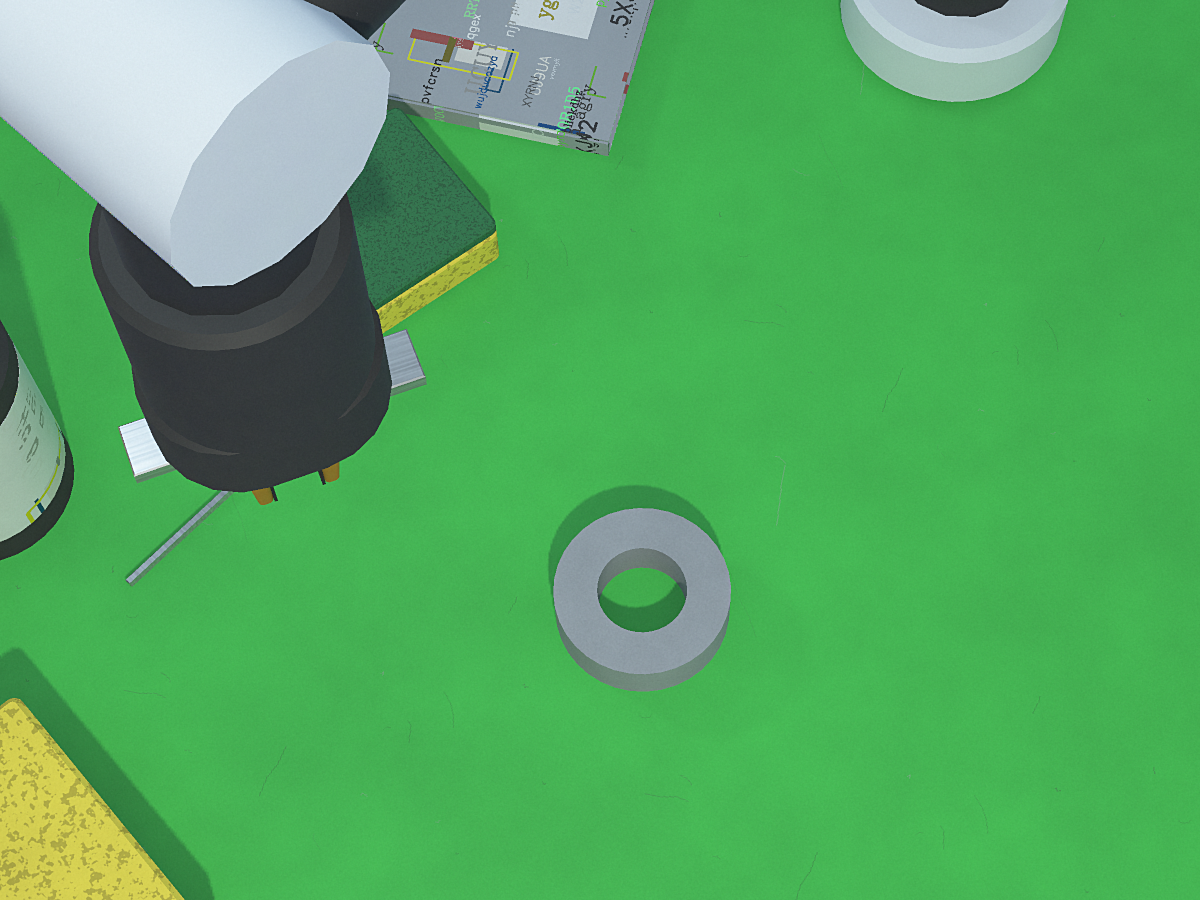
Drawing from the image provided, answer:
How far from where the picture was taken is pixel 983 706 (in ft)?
2.715

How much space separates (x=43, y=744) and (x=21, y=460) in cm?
10.0

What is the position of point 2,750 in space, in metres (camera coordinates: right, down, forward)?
(-0.202, 0.102, 0.789)

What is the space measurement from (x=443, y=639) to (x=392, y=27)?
0.260 meters

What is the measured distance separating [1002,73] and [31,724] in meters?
0.443

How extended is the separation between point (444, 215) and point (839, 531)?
0.627ft

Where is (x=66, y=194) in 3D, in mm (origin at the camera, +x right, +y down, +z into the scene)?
(-211, -101, 923)

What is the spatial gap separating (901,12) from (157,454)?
0.373m

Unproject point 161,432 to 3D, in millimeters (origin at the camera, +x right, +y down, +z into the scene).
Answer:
(-124, -5, 658)

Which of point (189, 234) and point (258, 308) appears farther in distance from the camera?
point (258, 308)

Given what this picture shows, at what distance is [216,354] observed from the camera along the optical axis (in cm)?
59.2

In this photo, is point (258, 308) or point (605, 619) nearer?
point (258, 308)

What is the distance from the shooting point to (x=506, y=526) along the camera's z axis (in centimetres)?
86.0

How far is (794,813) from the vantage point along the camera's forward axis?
81.3 centimetres

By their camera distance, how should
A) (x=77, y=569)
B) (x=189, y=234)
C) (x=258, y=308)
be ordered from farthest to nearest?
(x=77, y=569), (x=258, y=308), (x=189, y=234)

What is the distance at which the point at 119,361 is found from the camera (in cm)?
89.2

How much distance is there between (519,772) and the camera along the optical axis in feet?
2.694

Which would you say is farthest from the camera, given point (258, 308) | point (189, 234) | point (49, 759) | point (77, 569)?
point (77, 569)

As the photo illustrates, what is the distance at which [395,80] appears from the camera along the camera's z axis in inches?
36.63

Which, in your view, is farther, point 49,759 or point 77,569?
point 77,569

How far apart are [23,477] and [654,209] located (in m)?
0.264

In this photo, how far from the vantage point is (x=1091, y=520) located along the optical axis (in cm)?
85.6

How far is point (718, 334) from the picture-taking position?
0.891 metres
